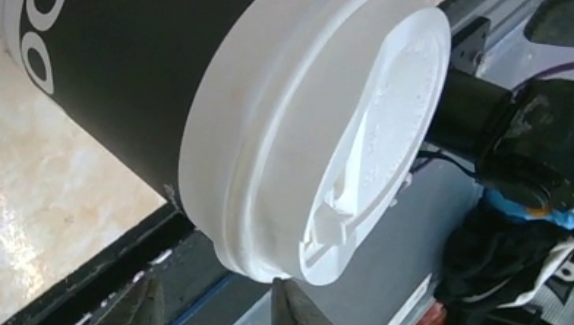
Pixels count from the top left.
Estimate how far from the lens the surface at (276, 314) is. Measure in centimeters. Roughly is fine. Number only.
13
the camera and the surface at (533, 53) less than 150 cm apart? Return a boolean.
True
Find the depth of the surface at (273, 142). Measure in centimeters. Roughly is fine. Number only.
14
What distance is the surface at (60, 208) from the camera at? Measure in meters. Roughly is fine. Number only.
0.26
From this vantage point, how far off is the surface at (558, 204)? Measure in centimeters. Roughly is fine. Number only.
47
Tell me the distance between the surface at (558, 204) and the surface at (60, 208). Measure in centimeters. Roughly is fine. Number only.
35
